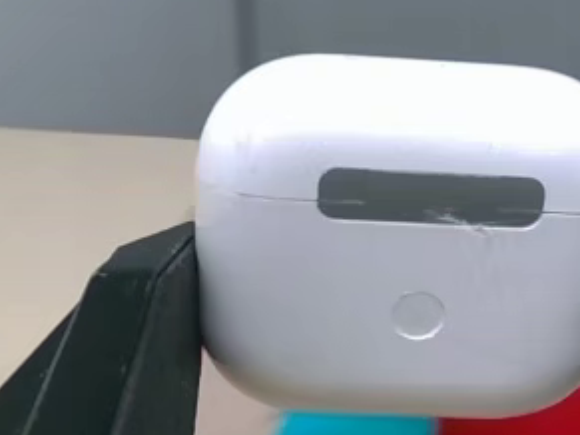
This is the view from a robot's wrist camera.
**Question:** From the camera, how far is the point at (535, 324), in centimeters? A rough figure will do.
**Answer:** Somewhere near 9cm.

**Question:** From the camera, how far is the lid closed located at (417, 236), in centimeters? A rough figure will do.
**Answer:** Somewhere near 9cm.

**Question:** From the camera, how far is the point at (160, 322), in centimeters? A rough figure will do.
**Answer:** Somewhere near 8cm.

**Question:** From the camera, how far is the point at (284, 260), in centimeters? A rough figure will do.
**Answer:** Somewhere near 9cm.

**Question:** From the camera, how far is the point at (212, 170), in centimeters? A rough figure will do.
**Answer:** Somewhere near 9cm.

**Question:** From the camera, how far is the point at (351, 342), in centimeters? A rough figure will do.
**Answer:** Somewhere near 9cm.

